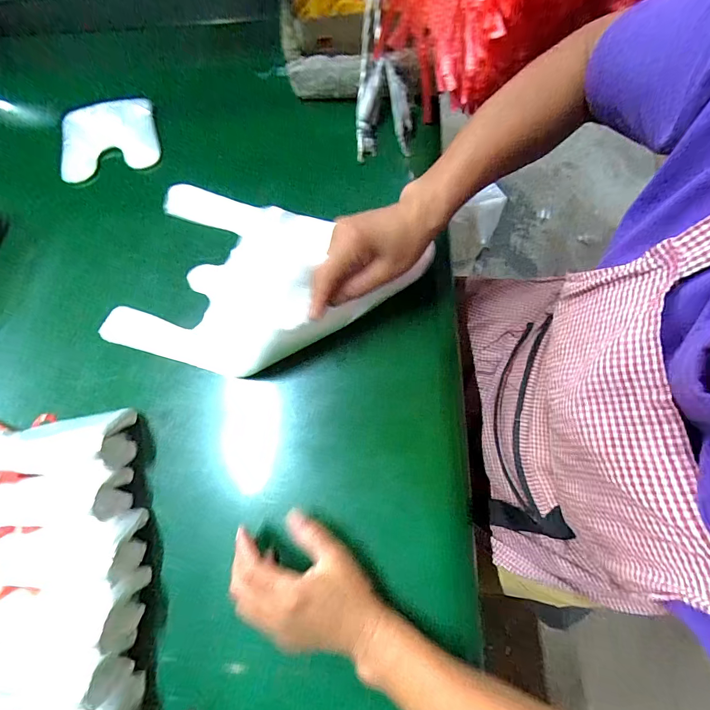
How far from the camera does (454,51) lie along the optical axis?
37.9 cm

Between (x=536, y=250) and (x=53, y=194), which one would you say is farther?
(x=536, y=250)

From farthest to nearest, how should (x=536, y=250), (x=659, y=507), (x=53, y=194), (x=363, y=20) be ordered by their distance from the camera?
(x=536, y=250)
(x=53, y=194)
(x=363, y=20)
(x=659, y=507)

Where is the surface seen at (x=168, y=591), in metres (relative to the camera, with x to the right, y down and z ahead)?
(-0.177, 0.224, 0.359)

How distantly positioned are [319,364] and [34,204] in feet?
1.395

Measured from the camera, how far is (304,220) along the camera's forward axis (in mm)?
428

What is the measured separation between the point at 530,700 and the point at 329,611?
15.5 centimetres

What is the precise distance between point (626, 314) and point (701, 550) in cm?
13.4

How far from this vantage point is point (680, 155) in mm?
216

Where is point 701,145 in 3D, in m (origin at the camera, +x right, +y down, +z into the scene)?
(0.189, -0.114, 0.206)

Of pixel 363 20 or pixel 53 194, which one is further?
pixel 53 194

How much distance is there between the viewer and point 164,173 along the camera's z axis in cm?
47.4

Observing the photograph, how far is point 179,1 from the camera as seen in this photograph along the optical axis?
20.12 inches

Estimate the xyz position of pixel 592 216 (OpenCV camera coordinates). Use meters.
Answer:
(0.741, -0.432, 1.181)

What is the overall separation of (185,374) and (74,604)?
213 millimetres

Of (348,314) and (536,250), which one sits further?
(536,250)

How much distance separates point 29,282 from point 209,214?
234mm

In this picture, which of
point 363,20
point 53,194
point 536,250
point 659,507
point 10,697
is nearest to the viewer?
point 659,507

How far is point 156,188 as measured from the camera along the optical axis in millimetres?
466

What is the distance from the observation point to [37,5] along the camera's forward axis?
1.744 ft

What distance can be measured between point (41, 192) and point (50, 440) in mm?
338

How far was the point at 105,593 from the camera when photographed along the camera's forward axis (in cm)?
31.5

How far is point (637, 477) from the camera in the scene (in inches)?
8.52
